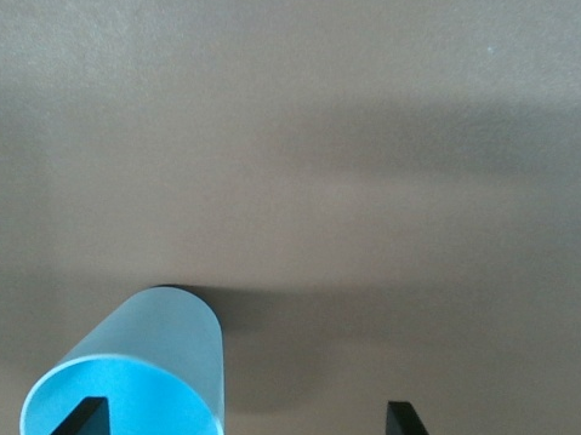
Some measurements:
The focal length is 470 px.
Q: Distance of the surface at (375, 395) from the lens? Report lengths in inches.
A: ~10.4 in
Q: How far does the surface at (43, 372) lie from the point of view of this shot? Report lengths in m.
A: ~0.257 m
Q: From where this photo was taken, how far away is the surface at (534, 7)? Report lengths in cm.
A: ~21.1 cm
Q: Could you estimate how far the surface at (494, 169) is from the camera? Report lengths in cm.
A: ~23.0 cm
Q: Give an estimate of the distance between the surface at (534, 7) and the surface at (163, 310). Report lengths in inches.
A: ~8.3 in
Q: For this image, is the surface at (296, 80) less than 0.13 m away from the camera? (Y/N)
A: N
